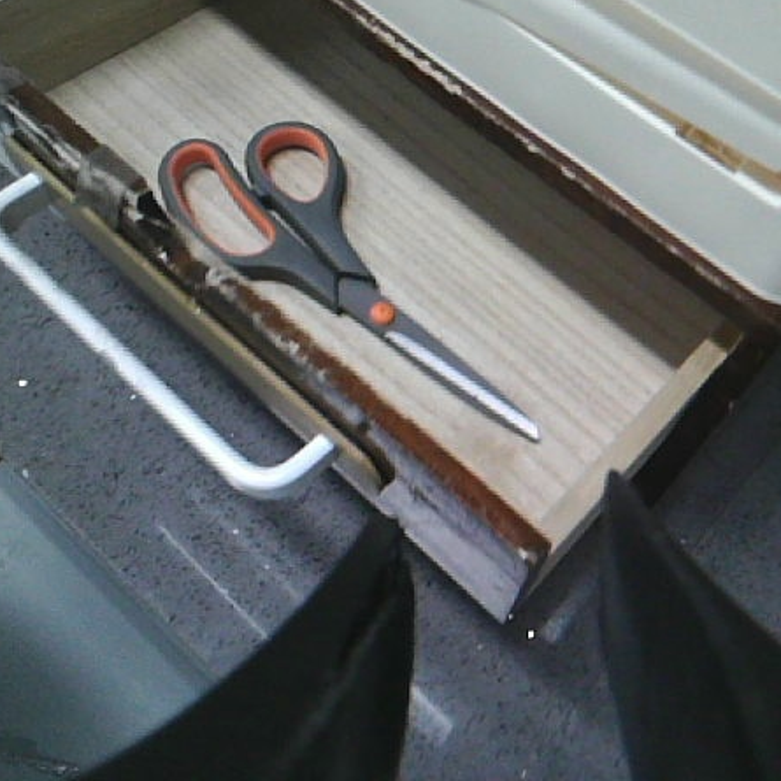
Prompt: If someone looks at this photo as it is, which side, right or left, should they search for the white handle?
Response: left

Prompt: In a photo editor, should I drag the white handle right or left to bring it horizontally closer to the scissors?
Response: right

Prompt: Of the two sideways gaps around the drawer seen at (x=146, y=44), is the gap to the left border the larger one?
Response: no

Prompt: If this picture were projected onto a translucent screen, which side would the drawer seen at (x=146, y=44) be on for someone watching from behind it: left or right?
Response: right

